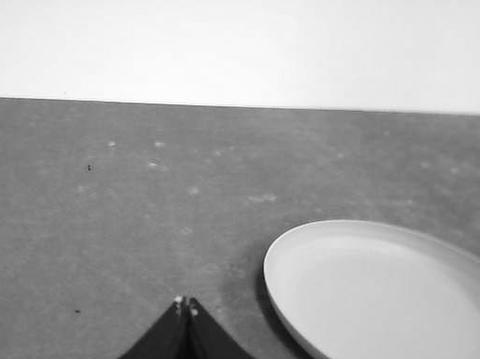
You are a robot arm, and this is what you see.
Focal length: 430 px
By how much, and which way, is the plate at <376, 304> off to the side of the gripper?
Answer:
14.6 cm to the right
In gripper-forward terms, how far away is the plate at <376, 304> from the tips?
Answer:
18.4 cm
